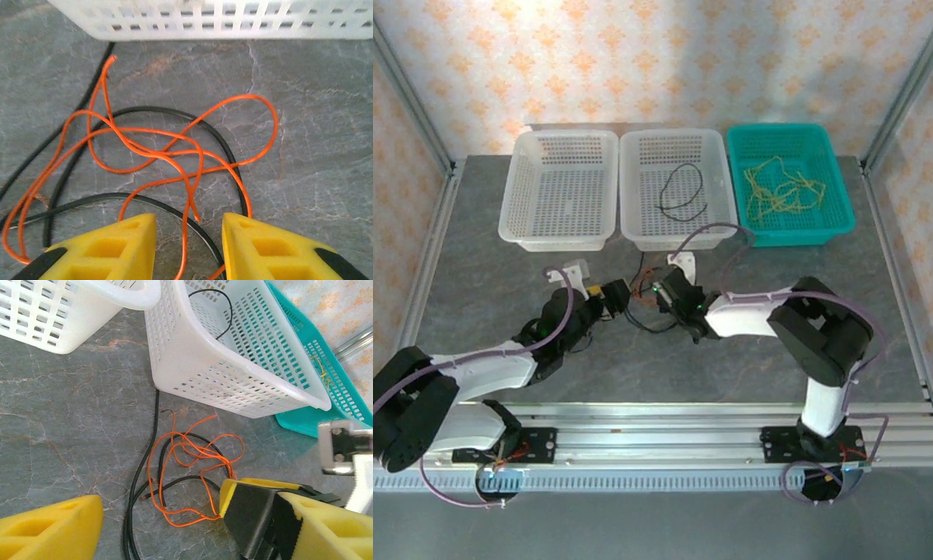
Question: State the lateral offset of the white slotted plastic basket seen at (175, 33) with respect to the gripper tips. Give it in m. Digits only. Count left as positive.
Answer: +0.009

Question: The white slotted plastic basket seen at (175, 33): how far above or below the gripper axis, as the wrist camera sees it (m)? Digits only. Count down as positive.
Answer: -0.069

